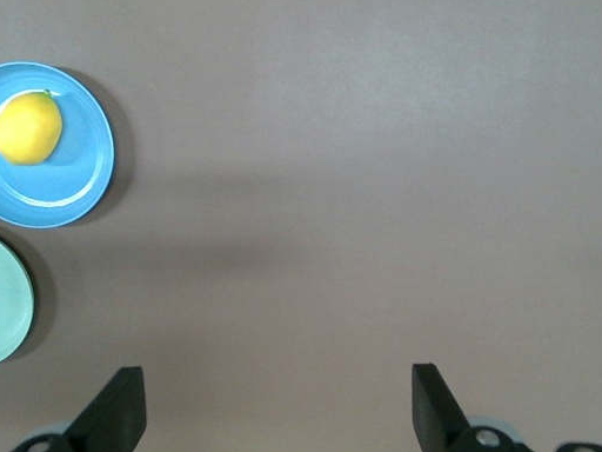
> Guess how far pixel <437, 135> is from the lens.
I'd estimate 55.2 centimetres.
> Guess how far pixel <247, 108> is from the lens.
I'd estimate 55.1 centimetres.
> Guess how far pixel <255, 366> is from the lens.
I'd estimate 62.7 centimetres.
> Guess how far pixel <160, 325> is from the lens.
I'd estimate 61.7 centimetres.
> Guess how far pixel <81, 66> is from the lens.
I'd estimate 54.6 centimetres.
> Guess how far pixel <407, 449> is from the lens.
I'd estimate 64.9 centimetres.
